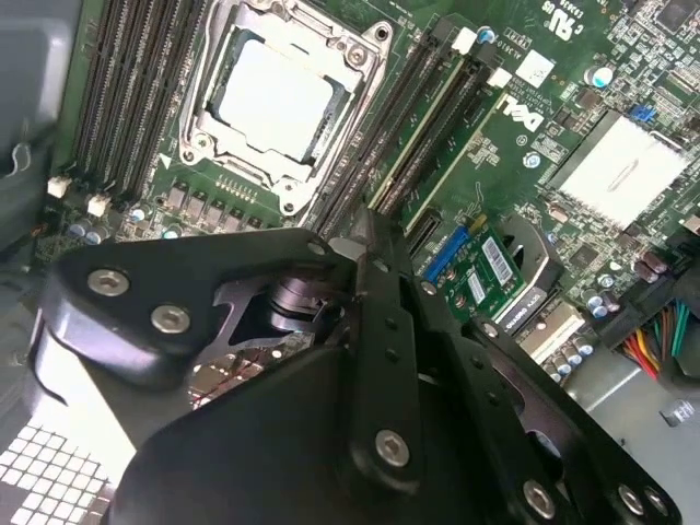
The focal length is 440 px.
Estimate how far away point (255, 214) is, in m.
0.233
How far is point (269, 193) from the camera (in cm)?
22.6
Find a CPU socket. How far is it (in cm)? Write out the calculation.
Position in the image: (282, 90)
Edge pixels: (193, 78), (357, 124)
Apparent span = √((357 - 193)² + (124 - 78)²) = 170 px
Real span ≈ 7.7 cm
Distance = focal length · real span / apparent span = 440 · 7.7 / 170 = 19.9 cm
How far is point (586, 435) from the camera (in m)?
0.095
